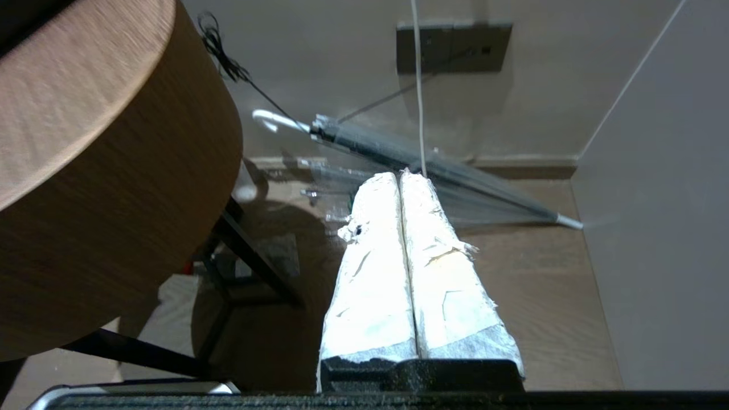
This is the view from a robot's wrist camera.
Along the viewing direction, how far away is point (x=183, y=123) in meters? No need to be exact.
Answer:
0.30
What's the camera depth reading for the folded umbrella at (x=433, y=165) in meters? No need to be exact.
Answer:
0.74
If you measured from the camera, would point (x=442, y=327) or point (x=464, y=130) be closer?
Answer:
point (x=442, y=327)
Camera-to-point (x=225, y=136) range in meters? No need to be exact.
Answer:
0.38
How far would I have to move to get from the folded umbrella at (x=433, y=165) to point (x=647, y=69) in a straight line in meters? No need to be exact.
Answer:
0.38
